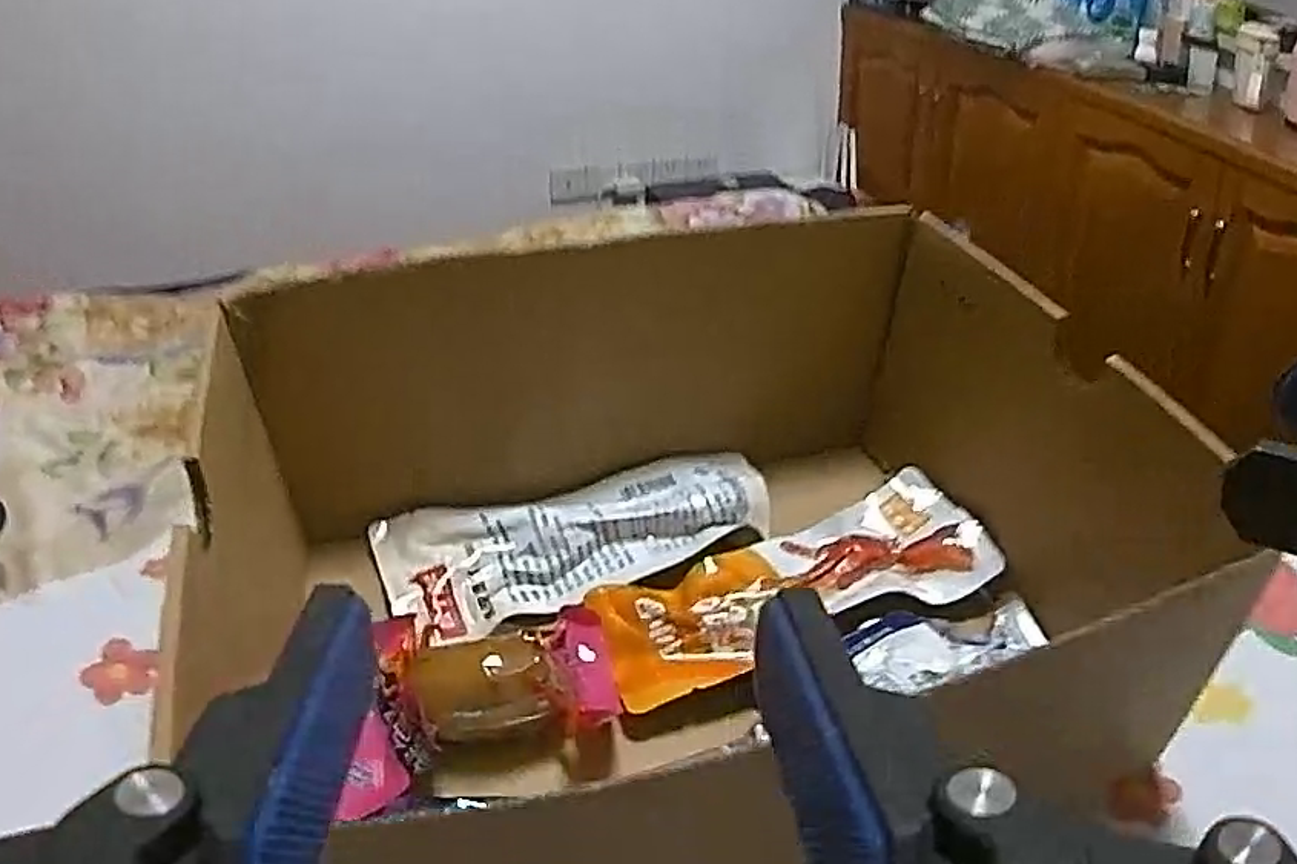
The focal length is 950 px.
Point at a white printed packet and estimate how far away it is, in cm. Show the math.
Position in the image: (452, 570)
Endpoints: (384, 587), (769, 507)
Size in the image = √((769 − 384)² + (587 − 507)²) = 393 px
Actual size ≈ 16.3 cm
Depth = focal length × actual size ÷ size in the image = 950 × 16.3 ÷ 393 = 39.4 cm
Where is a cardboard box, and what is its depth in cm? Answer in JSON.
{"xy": [852, 349], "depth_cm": 40.2}
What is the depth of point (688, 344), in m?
0.380
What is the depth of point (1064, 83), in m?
1.443
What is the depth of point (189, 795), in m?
0.072
